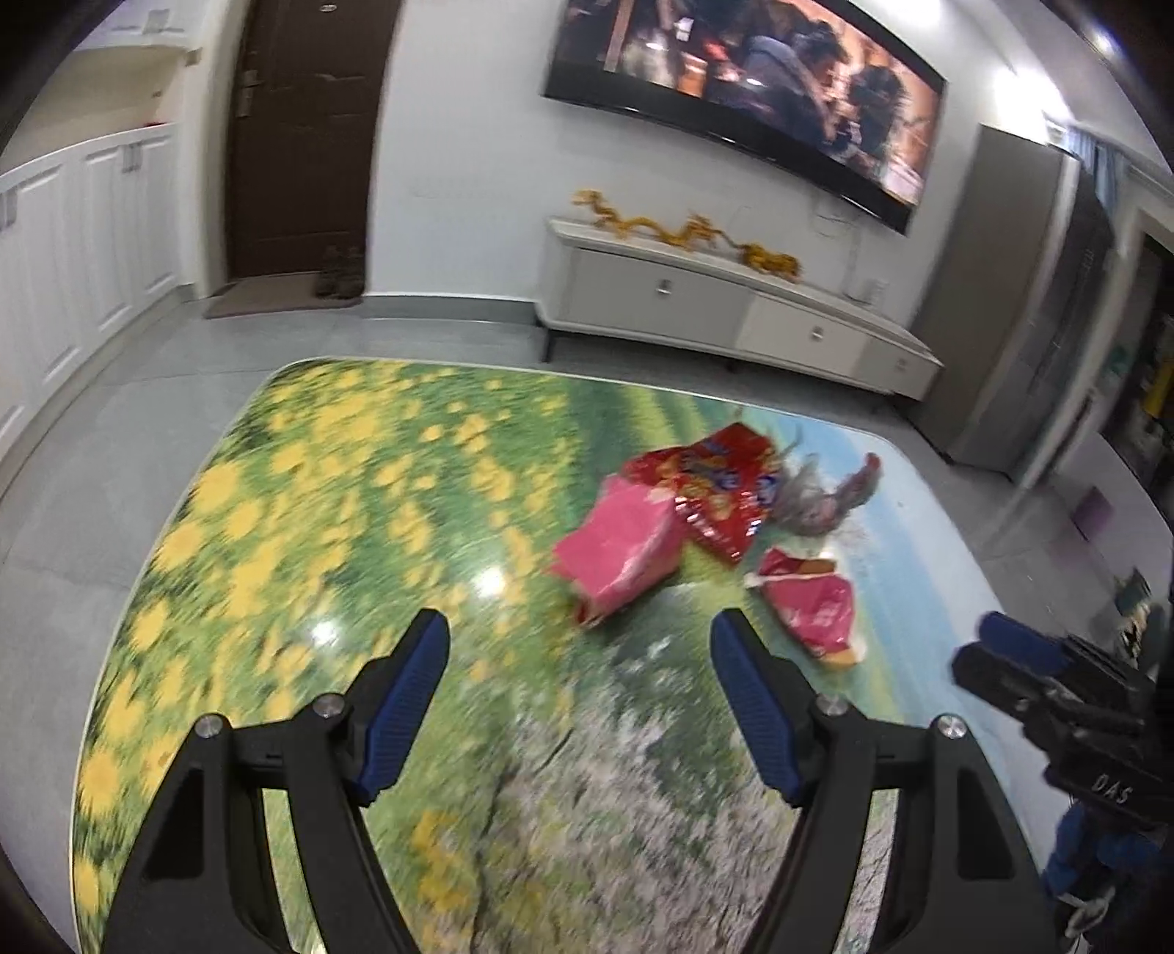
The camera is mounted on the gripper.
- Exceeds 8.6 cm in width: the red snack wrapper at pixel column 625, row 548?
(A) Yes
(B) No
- (B)
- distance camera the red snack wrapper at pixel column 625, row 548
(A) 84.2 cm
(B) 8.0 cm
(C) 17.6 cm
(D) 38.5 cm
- (C)
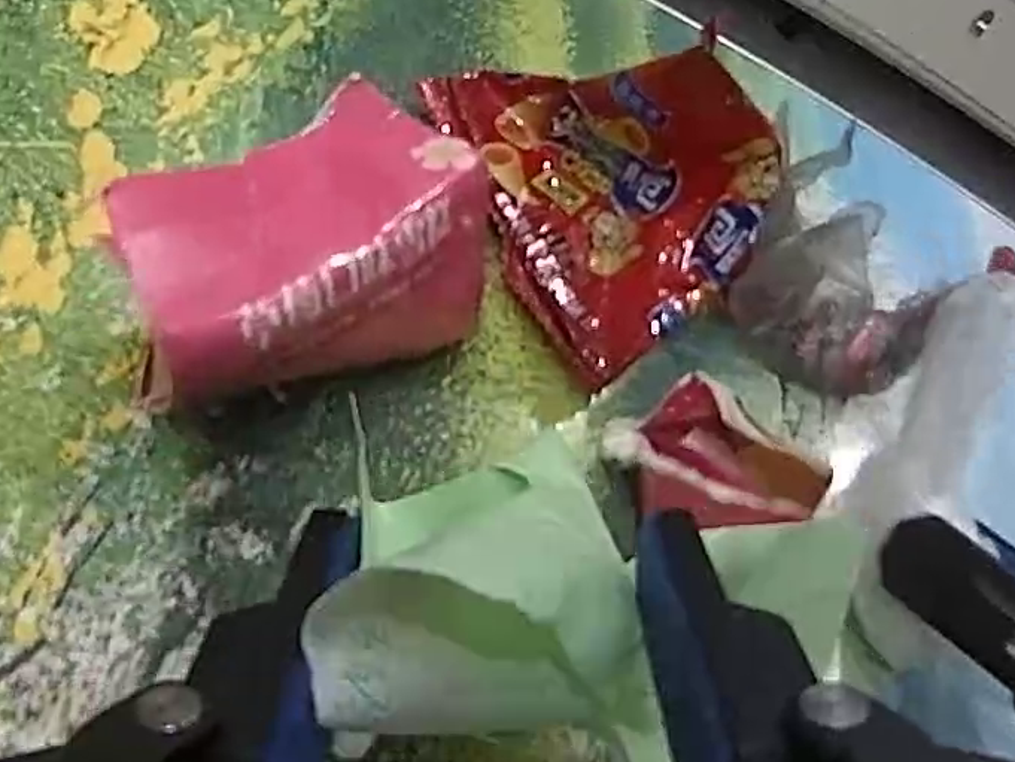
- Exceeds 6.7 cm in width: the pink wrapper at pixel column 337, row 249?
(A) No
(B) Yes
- (A)
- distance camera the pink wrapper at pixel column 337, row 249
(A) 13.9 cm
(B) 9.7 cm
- (A)
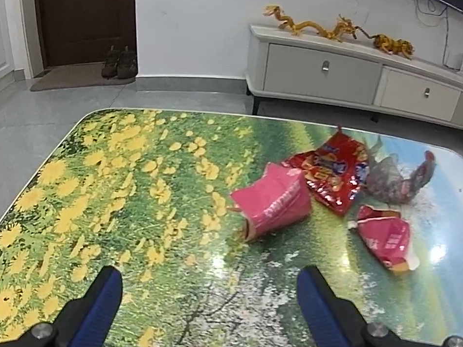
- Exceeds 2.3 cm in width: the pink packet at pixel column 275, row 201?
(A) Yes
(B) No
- (A)
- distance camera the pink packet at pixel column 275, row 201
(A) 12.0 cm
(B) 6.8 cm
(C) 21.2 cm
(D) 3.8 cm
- (C)
